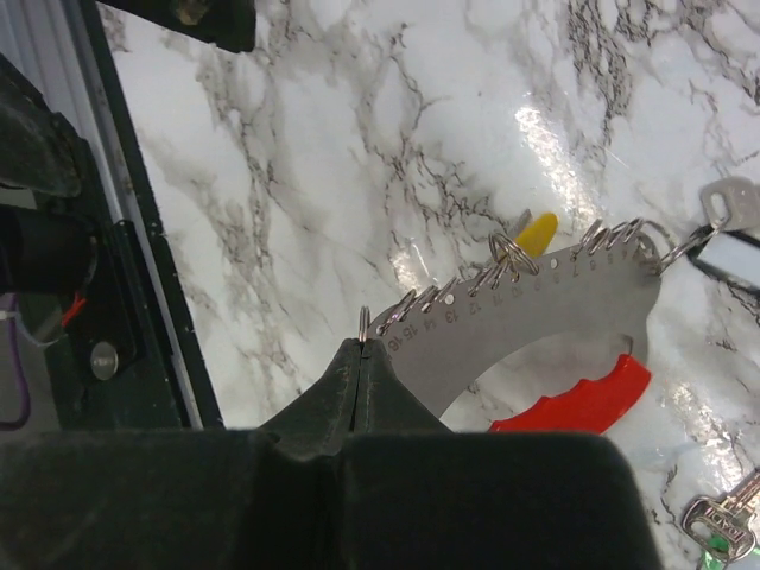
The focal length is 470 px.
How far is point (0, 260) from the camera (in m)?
0.294
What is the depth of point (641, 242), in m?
0.214
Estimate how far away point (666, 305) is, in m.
0.216
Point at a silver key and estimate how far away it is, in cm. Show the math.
Pixel: (740, 195)
Edges: (730, 177), (730, 230)
Size in the image = 230 - 177 = 53 px
True size ~ 2.4 cm
Distance from the camera = focal length * true size / size in the image = 470 * 2.4 / 53 = 21.3 cm
